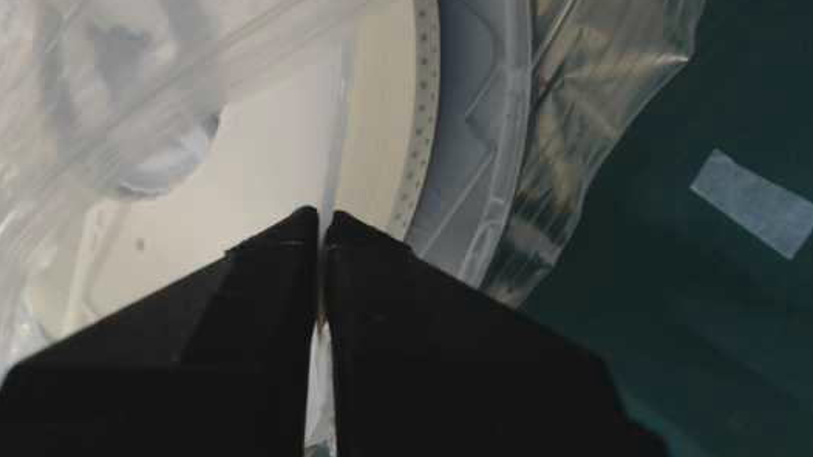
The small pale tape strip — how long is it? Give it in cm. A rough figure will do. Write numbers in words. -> two centimetres
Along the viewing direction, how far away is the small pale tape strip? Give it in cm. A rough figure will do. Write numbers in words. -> fifteen centimetres
